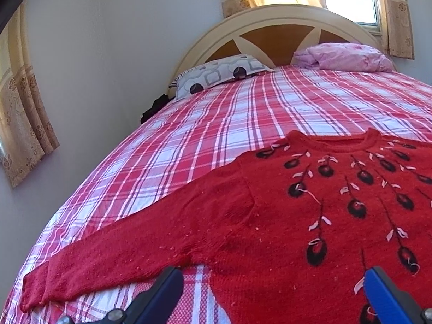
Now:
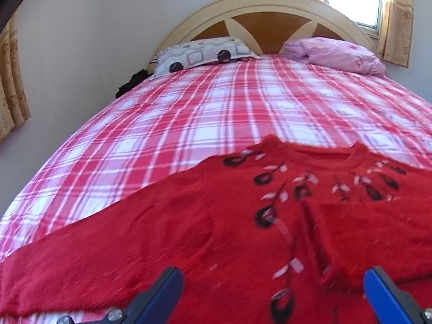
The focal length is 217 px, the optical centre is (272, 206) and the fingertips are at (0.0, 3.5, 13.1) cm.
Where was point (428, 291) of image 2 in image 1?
out of view
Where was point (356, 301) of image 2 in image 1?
[380, 244]
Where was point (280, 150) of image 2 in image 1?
[303, 141]
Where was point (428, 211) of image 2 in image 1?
out of view
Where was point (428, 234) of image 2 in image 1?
out of view
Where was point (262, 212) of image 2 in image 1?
[293, 186]
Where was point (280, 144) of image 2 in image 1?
[302, 137]
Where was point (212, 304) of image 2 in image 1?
[256, 256]
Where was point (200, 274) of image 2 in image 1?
[245, 235]
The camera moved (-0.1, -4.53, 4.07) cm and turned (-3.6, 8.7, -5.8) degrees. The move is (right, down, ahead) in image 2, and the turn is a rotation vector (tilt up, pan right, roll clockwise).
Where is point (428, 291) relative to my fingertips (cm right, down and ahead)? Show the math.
Same point in image 1: out of view, so can't triangulate
Estimated depth ~ 15.3 cm
Right of the camera ~ 14.7 cm
Down from the camera ~ 7.9 cm
From the fingertips = (right, down, depth) - fingertips = (14.7, 7.9, 15.3) - (0.0, 3.5, 13.1) = (14.7, 4.4, 2.2) cm
Would the fingertips close on that exact spot? no
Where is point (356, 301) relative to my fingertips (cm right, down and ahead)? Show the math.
Same point in image 1: (380, 244)
Lens distortion: too large to triangulate
Estimated depth ~ 15.5 cm
Right of the camera ~ 6.9 cm
Down from the camera ~ 7.7 cm
From the fingertips = (right, down, depth) - fingertips = (6.9, 7.7, 15.5) - (0.0, 3.5, 13.1) = (6.9, 4.2, 2.4) cm
Would the fingertips close on that exact spot? no
